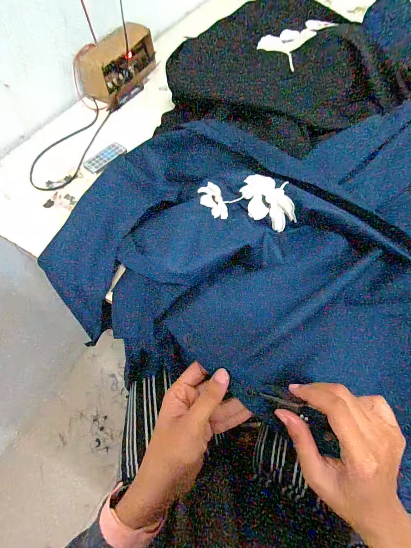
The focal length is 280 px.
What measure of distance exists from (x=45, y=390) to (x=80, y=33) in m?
1.071

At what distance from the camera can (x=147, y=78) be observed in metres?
0.665

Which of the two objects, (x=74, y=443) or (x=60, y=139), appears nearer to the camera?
(x=60, y=139)

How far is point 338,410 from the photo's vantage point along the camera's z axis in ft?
0.725

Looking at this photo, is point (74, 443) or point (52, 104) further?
point (74, 443)

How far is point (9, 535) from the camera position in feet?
3.334

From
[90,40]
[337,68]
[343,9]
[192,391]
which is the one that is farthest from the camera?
[343,9]

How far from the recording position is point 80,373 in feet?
3.513

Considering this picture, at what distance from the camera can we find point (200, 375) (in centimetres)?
28.5

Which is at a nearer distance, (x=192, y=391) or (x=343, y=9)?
(x=192, y=391)

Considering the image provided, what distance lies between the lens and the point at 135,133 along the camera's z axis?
59.3cm

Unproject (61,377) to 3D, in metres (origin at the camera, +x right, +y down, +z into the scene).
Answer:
(-0.530, 0.384, 1.021)

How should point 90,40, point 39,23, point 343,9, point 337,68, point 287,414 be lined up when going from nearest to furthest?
point 287,414, point 337,68, point 39,23, point 90,40, point 343,9

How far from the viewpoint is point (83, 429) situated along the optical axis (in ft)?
3.608

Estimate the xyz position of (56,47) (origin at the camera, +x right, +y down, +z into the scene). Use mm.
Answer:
(-303, -460, 586)

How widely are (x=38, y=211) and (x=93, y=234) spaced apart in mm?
141

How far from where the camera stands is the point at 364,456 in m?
0.204

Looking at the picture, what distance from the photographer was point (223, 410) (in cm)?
27.4

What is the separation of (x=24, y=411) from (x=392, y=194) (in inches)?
51.68

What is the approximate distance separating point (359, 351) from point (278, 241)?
0.632 feet

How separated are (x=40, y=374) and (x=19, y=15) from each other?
943 millimetres

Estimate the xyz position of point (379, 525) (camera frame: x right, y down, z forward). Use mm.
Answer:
(145, 209, 220)

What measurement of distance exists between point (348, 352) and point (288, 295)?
11.5 centimetres
